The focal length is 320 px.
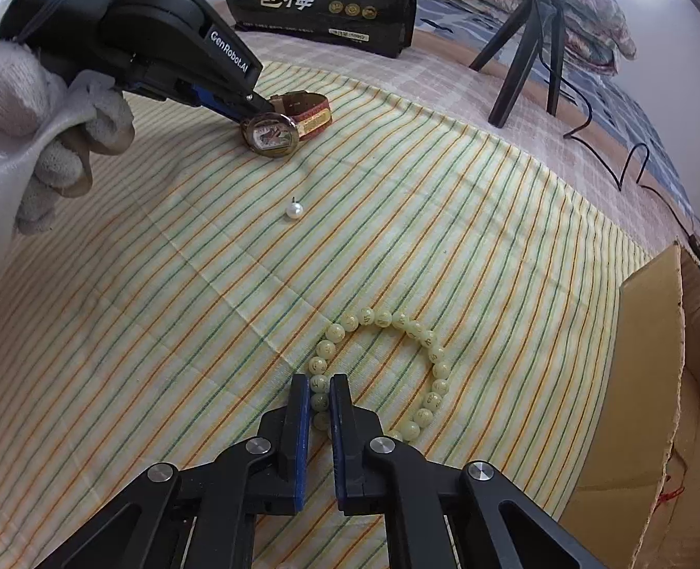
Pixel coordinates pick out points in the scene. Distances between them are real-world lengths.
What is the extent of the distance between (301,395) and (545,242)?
6.82 inches

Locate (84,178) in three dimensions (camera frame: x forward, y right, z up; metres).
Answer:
(0.094, -0.111, 0.048)

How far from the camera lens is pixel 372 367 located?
0.423 feet

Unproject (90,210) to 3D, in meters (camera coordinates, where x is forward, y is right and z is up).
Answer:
(0.149, -0.162, 0.050)

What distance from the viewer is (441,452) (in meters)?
0.115

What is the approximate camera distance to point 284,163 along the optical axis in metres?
0.179

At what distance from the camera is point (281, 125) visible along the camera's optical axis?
16.7 cm

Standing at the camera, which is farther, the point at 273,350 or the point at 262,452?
the point at 273,350

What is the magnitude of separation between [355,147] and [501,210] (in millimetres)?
100

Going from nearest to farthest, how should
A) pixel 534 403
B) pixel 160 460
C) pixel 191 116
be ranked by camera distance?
pixel 160 460 < pixel 534 403 < pixel 191 116

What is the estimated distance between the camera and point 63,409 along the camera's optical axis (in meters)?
0.099

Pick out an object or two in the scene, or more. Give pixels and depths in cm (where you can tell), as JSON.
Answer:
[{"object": "watch", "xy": [277, 131], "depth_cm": 16.9}, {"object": "pale green bead bracelet", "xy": [429, 343]}, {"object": "cardboard box", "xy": [652, 372]}, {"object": "trailing cable", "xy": [624, 169]}, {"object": "striped cloth", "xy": [129, 289], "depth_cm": 13.1}]

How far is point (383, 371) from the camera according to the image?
5.07 inches

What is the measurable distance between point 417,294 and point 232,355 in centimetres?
8.7

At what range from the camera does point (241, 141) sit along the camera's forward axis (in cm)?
18.5

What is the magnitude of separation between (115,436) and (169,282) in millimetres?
79

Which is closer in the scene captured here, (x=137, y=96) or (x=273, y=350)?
(x=273, y=350)

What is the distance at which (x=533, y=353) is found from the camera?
5.49 inches
